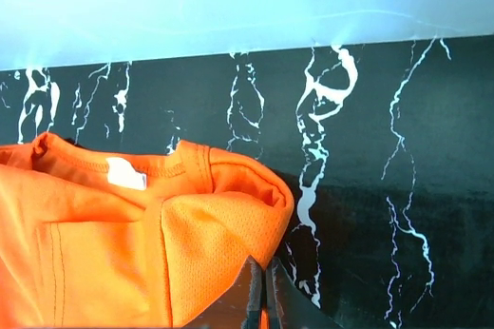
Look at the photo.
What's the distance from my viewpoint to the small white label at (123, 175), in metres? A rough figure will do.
Roughly 0.22 m.
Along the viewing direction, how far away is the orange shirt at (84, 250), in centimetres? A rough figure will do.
That's 22 cm.
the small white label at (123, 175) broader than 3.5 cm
no
